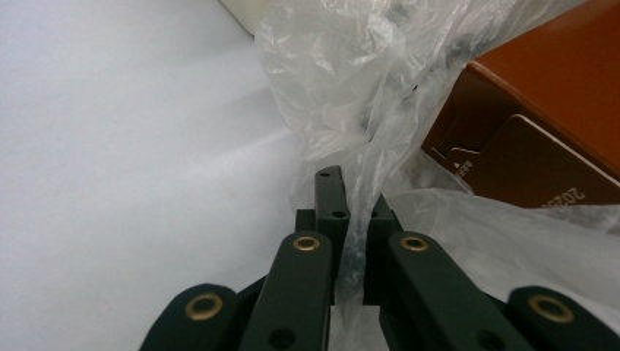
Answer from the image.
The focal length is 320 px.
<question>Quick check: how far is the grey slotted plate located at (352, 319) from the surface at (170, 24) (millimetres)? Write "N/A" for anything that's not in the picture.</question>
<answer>N/A</answer>
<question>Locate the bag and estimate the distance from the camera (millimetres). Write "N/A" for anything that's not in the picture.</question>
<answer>(344, 81), 101 mm</answer>
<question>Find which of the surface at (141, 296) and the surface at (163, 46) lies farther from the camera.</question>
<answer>surface at (163, 46)</answer>
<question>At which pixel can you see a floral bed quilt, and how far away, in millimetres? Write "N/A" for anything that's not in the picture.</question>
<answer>N/A</answer>
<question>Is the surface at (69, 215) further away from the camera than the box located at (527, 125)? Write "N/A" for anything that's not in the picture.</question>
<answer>Yes</answer>
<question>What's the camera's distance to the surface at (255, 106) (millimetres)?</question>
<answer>139</answer>
